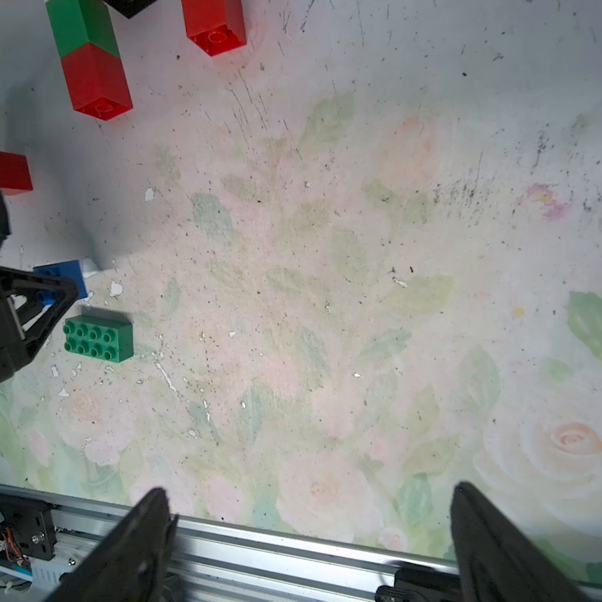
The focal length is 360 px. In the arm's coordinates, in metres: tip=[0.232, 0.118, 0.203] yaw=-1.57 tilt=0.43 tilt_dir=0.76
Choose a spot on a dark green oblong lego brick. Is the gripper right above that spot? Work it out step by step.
Dark green oblong lego brick: at (77, 12)
Where the gripper would land: (379, 325)
Offset right in the picture ~ -0.235 m
Offset up in the picture ~ 0.223 m
Picture right, in the arm's axes = (cos(yaw), sin(yaw)) = (cos(-1.57), sin(-1.57)) = (0.001, -1.000)
Picture up, in the arm's axes = (-sin(yaw), cos(yaw)) = (1.000, 0.001)
Move = offset right * picture right + offset up * picture up = -0.235 * (0.001, -1.000) + 0.223 * (1.000, 0.001) = (0.223, 0.235) m
Target = tip + move = (0.232, 0.118) + (0.223, 0.235) = (0.455, 0.353) m
Distance to move = sqrt(0.223**2 + 0.235**2) = 0.324 m
Lined up (within 0.02 m)? 0.324 >= 0.02, so no
